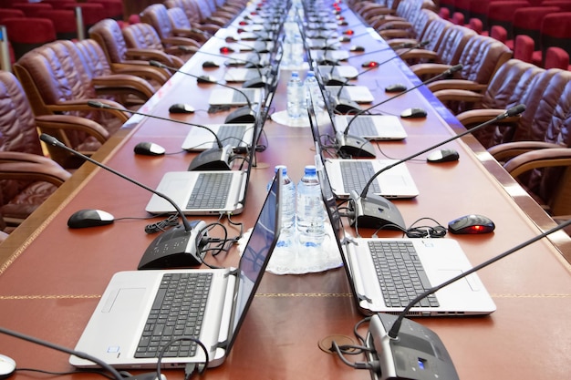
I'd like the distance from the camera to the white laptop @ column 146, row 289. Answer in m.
1.648 m.

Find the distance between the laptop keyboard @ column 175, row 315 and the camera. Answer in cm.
About 156.9 cm from the camera.

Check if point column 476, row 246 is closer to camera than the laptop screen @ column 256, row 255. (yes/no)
no

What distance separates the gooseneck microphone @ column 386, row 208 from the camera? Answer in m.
Its depth is about 1.913 m.

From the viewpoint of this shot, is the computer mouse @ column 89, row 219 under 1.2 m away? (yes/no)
no

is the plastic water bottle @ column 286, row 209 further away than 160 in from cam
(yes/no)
no

